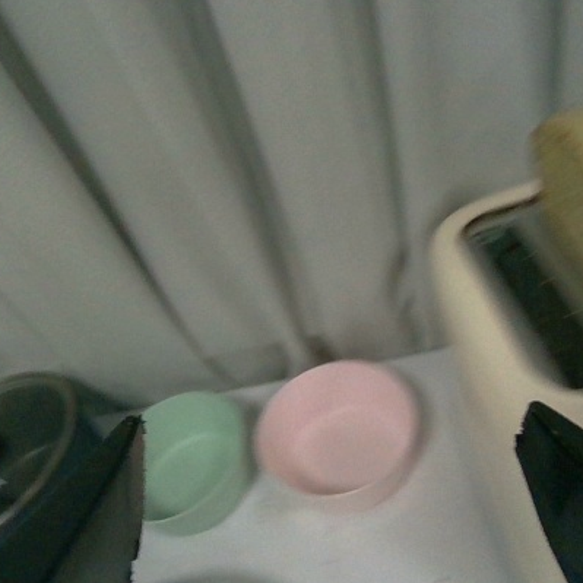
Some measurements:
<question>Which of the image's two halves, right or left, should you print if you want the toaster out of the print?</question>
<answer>left</answer>
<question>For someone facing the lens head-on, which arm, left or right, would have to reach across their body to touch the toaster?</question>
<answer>right</answer>
